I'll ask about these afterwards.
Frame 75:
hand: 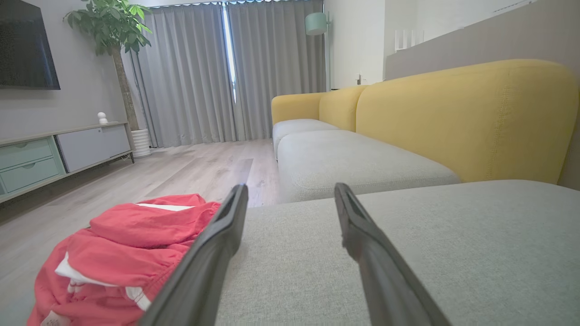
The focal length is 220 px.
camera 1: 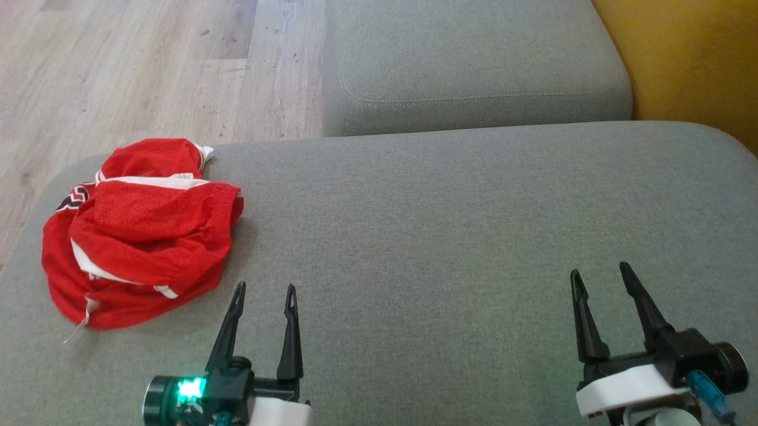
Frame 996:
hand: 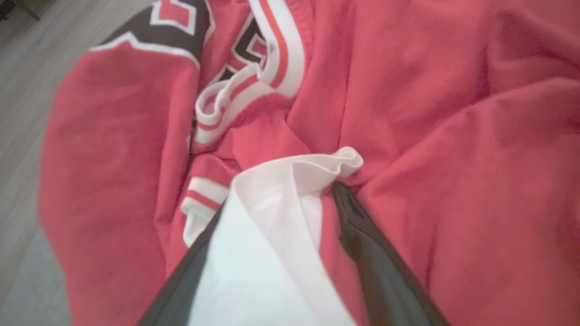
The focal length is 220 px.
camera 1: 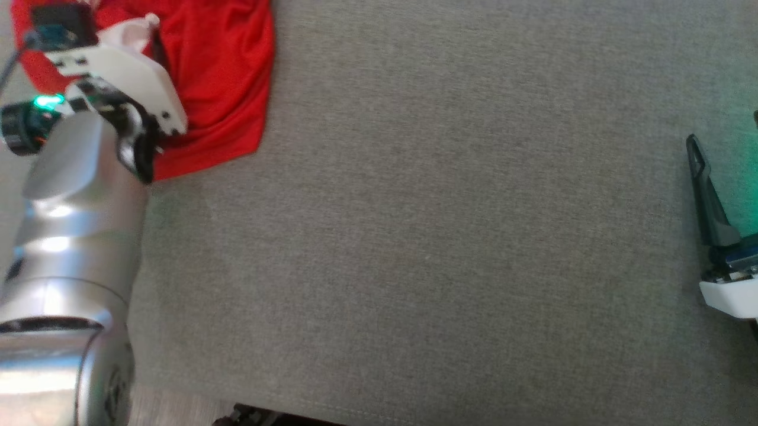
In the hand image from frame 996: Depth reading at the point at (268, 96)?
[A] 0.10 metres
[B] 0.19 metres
A

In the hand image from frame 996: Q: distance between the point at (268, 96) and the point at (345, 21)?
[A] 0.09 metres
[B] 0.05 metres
B

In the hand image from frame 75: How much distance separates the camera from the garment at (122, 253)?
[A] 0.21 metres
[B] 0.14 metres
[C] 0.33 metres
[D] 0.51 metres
A

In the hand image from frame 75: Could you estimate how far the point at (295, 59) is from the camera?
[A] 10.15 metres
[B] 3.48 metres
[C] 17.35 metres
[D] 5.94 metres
B

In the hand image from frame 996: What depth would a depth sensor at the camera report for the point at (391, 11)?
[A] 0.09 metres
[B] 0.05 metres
A

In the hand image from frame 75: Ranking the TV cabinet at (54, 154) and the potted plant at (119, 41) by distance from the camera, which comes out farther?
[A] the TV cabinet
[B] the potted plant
B

